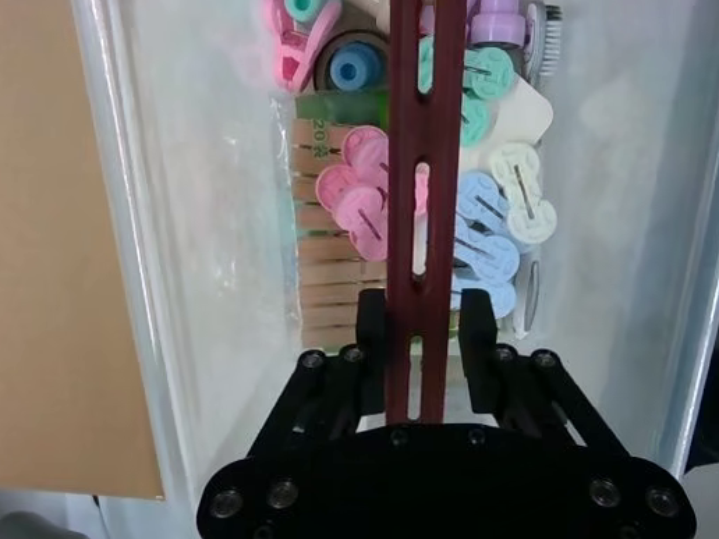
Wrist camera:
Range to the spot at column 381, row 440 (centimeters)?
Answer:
The spot at column 381, row 440 sits about 12.2 centimeters away.
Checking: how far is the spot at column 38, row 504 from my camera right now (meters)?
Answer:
I'd estimate 0.662 meters.
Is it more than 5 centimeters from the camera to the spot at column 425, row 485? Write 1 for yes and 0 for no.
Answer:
1
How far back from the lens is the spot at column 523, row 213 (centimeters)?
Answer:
The camera is 28.9 centimeters from the spot at column 523, row 213.
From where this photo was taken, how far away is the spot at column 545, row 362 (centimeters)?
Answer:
Looks like 15.2 centimeters.
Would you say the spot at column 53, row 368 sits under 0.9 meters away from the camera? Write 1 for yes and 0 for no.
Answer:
1
